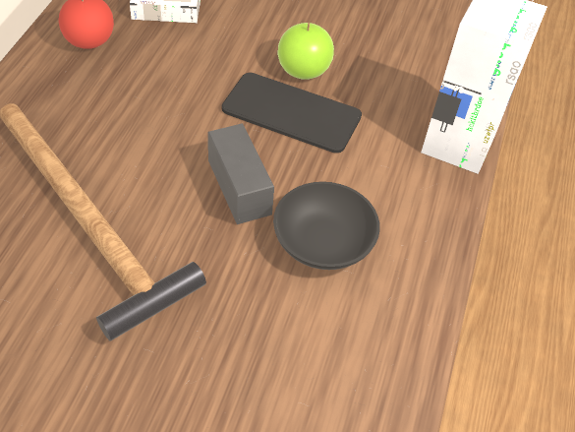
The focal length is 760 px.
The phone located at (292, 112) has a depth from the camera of 92 centimetres.
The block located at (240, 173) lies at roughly 80 centimetres from the camera.
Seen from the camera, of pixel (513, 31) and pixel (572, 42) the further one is pixel (572, 42).
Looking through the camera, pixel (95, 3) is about 94 centimetres away.
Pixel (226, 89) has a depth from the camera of 95 centimetres.
